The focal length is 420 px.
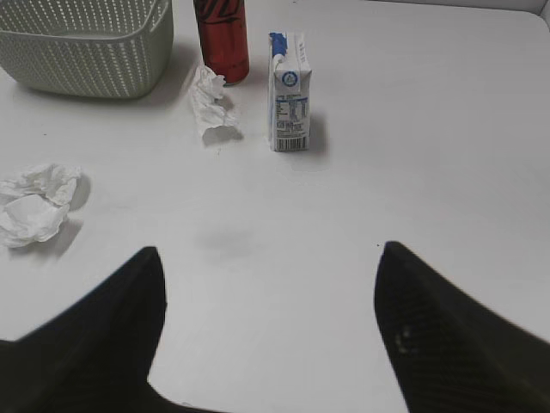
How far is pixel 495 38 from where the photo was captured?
0.581 metres

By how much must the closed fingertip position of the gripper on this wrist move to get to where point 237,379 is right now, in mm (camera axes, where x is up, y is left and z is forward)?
(-116, 28, 197)

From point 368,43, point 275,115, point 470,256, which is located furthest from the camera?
point 368,43

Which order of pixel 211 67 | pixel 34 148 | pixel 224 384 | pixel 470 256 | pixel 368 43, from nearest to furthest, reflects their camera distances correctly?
pixel 224 384
pixel 470 256
pixel 34 148
pixel 211 67
pixel 368 43

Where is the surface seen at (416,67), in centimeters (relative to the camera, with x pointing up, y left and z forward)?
(15.8, -17.9, 54.5)

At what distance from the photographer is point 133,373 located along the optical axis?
0.316ft

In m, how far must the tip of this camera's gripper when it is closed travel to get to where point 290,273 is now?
0.254

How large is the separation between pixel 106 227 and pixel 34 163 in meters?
0.126

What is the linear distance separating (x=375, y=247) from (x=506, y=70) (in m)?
0.323

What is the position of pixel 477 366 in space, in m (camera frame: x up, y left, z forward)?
(-0.028, -0.032, 0.068)

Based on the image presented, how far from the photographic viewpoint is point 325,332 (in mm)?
338

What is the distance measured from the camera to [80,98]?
0.515 m

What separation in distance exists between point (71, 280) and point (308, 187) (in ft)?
0.764

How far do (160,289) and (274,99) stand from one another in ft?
1.013

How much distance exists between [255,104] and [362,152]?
14.2 cm

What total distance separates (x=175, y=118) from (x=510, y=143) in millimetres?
375

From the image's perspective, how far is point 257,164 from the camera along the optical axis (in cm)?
44.8

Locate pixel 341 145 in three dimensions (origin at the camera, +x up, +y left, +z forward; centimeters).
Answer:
(4.9, -7.1, 46.3)

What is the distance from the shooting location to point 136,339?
9.8cm

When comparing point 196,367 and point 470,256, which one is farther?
point 470,256

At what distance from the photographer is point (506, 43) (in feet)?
1.881

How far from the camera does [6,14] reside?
52.0cm

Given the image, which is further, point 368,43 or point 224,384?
point 368,43

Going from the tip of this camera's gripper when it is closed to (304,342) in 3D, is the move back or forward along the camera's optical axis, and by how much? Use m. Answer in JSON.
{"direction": "forward", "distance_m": 0.213}

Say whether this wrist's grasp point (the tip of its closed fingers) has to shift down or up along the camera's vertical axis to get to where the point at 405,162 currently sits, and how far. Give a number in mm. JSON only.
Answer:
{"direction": "up", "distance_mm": 56}

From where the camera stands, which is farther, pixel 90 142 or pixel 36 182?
pixel 90 142

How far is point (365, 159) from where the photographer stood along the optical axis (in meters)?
0.451
